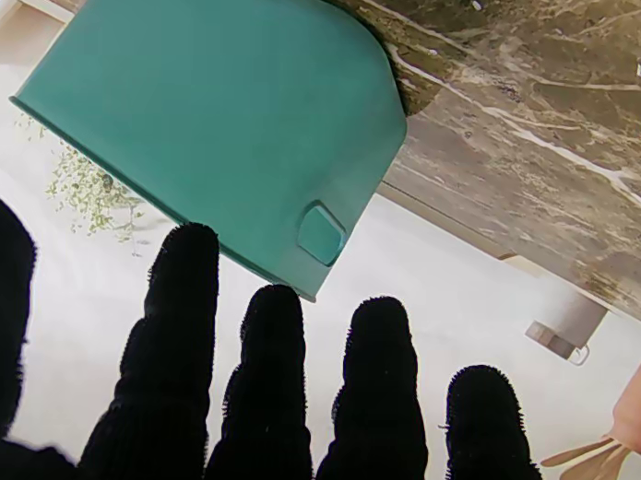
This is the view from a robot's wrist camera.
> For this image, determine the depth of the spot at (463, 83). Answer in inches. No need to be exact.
12 inches
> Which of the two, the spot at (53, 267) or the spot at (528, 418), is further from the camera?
The spot at (53, 267)
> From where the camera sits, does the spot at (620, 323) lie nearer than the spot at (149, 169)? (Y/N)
N
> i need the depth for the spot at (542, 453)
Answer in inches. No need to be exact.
23 inches
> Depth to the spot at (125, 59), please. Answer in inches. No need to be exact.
12 inches
